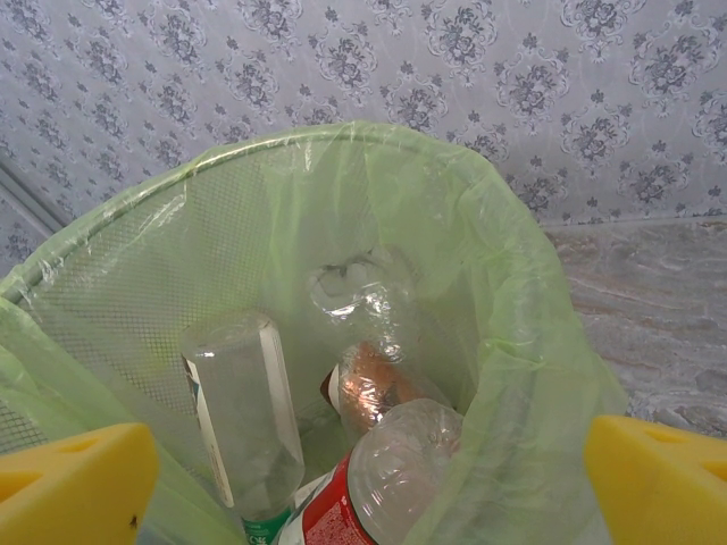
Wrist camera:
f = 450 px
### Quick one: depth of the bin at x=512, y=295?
12.7 cm

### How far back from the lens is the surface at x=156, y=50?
48.8 cm

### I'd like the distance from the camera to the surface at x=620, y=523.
8.2 cm

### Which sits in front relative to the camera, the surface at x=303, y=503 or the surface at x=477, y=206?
the surface at x=477, y=206

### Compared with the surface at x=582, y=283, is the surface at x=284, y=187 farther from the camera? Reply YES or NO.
NO

